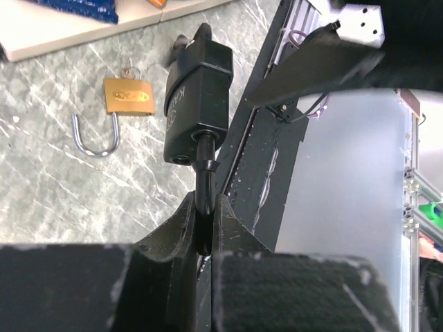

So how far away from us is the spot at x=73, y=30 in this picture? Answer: ~34.9 centimeters
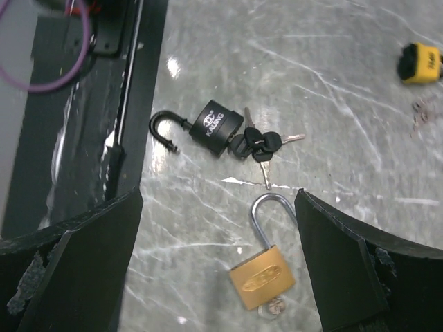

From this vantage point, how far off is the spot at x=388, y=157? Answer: ~36.2 centimeters
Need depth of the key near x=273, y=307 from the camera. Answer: ~32.5 centimeters
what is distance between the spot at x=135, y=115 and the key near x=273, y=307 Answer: ~29.8 centimeters
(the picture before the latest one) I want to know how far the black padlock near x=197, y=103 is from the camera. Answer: ~11.9 centimeters
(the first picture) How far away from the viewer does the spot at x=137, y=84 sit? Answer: ~39.0 centimeters
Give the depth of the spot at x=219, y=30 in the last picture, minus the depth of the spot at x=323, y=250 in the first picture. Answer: -14.0 centimeters
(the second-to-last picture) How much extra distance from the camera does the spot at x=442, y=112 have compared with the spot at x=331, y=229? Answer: ~39.0 centimeters
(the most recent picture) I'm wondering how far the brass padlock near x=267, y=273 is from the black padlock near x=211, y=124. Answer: ~18.9 centimeters
